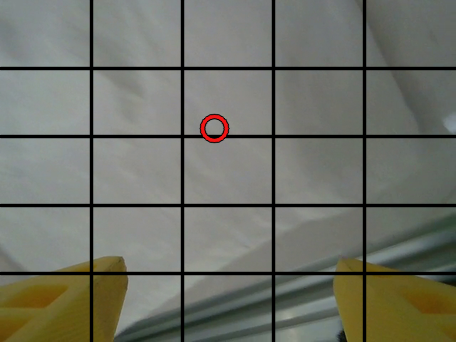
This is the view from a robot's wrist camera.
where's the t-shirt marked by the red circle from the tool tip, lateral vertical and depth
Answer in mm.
The gripper-frame move from the fingertips to the t-shirt marked by the red circle is 10 mm to the left, 16 mm up and 104 mm forward.
